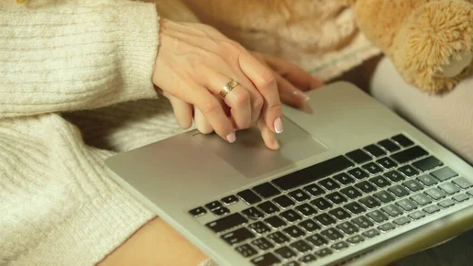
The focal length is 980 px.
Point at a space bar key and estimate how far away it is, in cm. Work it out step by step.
Position in the image: (313, 172)
Edge pixels: (273, 183), (349, 160)
Apparent span = √((349 − 273)² + (183 − 160)²) = 79 px
True span ≈ 8.2 cm
Distance = focal length × true span ÷ apparent span = 980 × 8.2 ÷ 79 = 101.7 cm
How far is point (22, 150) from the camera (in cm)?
102.3
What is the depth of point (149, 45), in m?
1.05
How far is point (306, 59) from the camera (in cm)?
127.2
